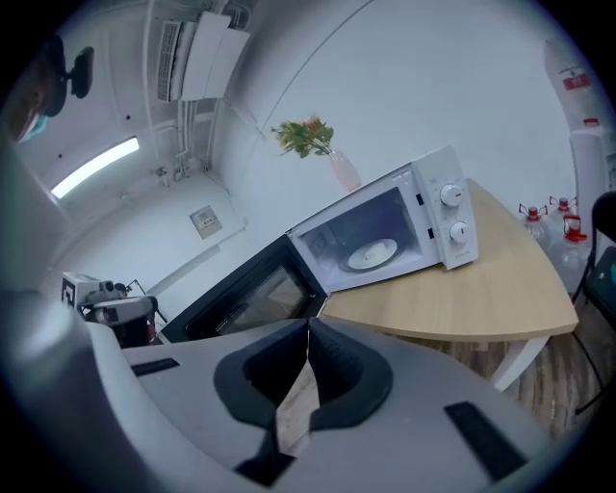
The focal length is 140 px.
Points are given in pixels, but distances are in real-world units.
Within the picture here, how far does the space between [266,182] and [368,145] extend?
136.0 centimetres

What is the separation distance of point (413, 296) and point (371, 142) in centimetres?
100.5

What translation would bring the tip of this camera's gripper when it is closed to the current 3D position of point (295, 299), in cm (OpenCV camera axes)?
(-2.9, 8.3, 25.7)

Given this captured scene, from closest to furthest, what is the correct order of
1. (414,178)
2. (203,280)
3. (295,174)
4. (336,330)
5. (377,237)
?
(336,330), (414,178), (377,237), (295,174), (203,280)

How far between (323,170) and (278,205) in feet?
2.83

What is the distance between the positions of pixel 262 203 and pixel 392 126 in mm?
1859

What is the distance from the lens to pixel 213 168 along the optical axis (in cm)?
256.6

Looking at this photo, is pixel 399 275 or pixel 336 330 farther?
pixel 399 275

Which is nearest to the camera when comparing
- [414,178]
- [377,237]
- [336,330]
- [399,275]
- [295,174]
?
[336,330]

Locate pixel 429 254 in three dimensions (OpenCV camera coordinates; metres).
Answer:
(0.278, 0.017, 0.281)

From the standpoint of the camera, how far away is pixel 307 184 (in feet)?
4.54

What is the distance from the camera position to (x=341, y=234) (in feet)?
2.11

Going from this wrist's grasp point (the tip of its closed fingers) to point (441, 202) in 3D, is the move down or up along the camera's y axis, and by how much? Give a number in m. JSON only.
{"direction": "up", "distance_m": 0.134}

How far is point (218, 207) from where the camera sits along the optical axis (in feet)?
8.87

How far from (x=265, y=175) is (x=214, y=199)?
1724mm

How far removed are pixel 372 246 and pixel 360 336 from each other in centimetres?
36.6

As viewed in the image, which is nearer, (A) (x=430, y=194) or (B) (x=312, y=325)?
(B) (x=312, y=325)

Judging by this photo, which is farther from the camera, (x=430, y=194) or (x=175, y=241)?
(x=175, y=241)

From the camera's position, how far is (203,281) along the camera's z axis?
229.4 centimetres

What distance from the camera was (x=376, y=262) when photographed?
362 mm

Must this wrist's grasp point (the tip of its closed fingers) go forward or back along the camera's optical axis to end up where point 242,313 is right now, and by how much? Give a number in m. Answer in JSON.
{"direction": "forward", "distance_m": 0.145}

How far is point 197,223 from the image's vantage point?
2403 mm

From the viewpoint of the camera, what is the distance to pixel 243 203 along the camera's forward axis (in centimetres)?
247.4

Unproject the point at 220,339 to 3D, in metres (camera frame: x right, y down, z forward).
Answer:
(-0.048, 0.050, 0.063)

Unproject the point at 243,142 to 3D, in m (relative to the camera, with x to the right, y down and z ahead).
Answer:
(-0.923, -1.459, 1.652)

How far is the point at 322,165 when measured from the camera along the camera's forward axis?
117.1cm

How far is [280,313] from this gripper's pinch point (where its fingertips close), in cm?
24.5
